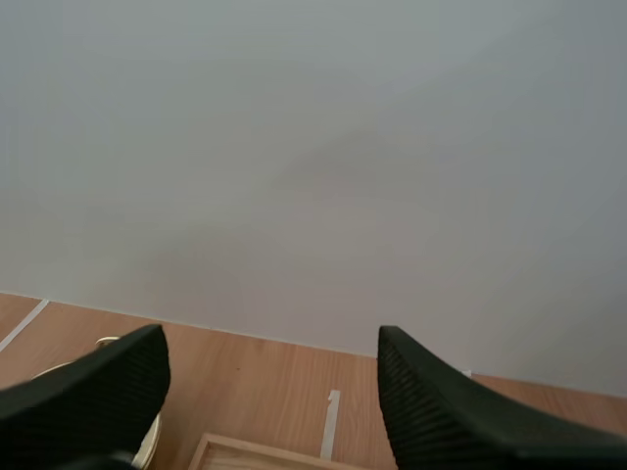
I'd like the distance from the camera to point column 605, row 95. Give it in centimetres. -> approx. 27 centimetres
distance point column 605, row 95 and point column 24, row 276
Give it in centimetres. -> approx. 71 centimetres
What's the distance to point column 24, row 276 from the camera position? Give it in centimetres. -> approx. 55 centimetres
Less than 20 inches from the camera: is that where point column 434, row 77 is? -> yep
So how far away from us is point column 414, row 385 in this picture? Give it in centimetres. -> approx. 8 centimetres
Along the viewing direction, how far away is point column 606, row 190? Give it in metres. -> approx. 0.31 metres
